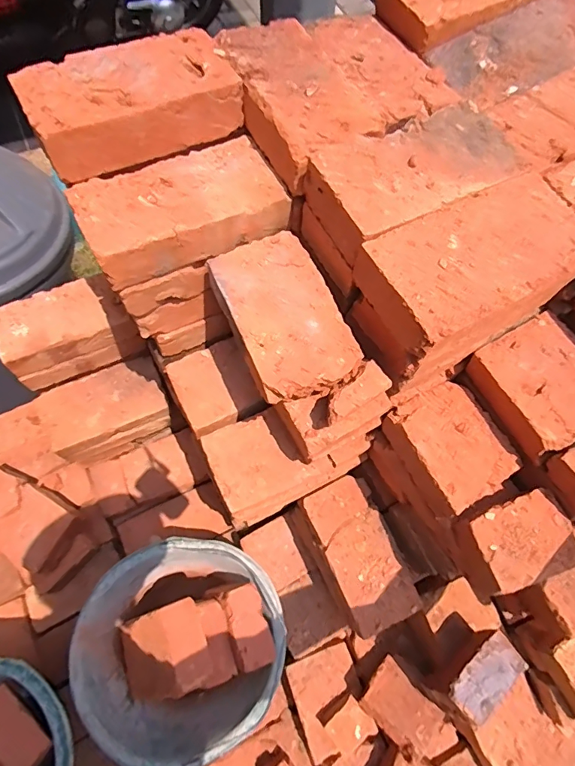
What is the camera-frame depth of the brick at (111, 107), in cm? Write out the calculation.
Edge pixels: (33, 132), (237, 74)
Actual span across the view ≈ 20.7 cm
Span in the image = sqrt((237 - 33)^2 + (132 - 74)^2) = 212 px
Focal length ≈ 450 px
Depth = focal length * actual span / span in the image = 450 * 20.7 / 212 = 43.9 cm
